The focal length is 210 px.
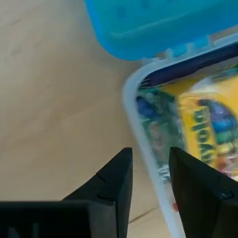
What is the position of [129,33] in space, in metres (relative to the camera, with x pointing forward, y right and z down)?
(0.131, 0.007, -0.052)

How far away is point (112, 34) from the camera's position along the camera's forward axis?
129 mm

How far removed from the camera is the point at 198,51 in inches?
5.31

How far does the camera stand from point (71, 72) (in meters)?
0.133

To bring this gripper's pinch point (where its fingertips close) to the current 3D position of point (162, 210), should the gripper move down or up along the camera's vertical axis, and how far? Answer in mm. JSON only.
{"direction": "down", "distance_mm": 55}

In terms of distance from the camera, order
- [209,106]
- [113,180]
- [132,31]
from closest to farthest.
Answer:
[113,180] < [209,106] < [132,31]

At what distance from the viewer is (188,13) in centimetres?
13.7

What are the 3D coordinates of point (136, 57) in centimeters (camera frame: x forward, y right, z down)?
(13.3, 1.1, -3.8)

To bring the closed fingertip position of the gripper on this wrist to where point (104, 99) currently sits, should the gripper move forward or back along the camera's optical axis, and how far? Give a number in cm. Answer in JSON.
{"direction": "forward", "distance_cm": 3.2}

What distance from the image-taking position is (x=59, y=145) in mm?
141

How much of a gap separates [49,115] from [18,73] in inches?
1.18

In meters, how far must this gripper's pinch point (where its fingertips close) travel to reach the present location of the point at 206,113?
0.038

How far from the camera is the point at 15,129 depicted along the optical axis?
0.433 ft

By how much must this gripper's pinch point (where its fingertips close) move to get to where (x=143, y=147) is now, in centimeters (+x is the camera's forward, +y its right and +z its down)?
(4.1, 0.2, 0.0)

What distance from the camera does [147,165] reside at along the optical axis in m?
0.157

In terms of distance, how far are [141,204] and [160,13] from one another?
138 mm

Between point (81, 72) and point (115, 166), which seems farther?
point (81, 72)

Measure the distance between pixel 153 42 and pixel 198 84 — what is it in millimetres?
44

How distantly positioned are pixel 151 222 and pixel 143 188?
35 mm

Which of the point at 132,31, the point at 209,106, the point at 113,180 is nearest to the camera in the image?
the point at 113,180

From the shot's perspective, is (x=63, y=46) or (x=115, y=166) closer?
(x=115, y=166)

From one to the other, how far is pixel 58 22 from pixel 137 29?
47 millimetres

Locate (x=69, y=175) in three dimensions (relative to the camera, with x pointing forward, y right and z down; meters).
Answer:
(0.147, -0.033, 0.039)

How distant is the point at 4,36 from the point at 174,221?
0.596 feet

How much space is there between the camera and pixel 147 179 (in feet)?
0.533

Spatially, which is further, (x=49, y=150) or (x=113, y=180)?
(x=49, y=150)

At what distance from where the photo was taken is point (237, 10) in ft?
0.472
